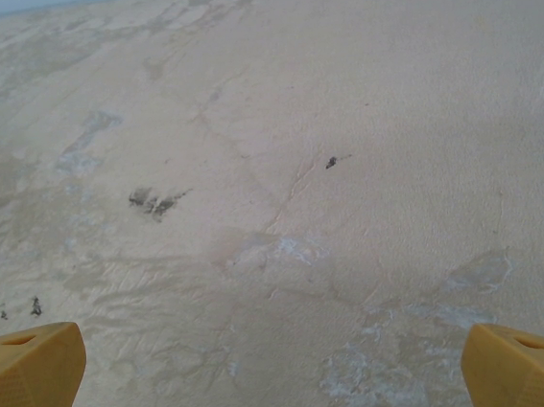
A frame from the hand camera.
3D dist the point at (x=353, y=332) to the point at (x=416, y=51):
8 in
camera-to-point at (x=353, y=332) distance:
6 in
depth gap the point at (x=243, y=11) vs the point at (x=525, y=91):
4 in
